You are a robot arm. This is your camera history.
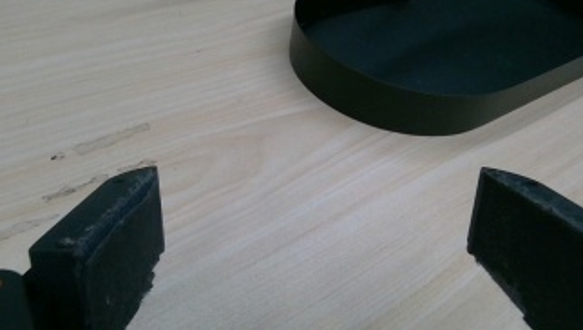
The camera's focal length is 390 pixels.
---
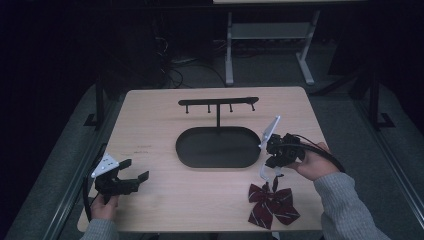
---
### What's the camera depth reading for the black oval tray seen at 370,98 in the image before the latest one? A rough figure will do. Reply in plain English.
23 centimetres or so.

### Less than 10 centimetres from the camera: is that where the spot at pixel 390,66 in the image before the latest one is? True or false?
false

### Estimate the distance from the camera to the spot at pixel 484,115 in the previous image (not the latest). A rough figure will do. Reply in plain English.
The depth is 24 centimetres.

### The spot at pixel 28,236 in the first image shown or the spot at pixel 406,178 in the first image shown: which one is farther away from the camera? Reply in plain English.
Farther: the spot at pixel 406,178 in the first image shown

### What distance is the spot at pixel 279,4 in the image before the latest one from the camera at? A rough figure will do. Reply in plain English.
About 33 centimetres.

